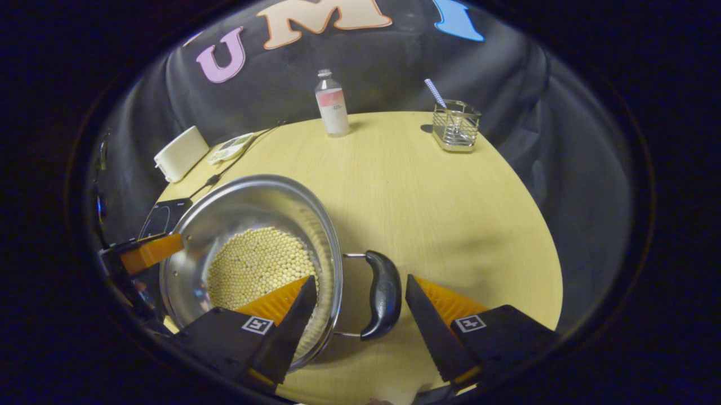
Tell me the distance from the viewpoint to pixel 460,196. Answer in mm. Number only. 248
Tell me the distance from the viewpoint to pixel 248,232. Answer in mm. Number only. 233
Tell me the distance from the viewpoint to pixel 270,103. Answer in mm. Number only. 477
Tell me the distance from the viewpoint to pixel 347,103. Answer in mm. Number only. 492
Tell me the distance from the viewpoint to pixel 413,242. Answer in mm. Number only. 211
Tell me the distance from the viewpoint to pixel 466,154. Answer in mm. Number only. 315
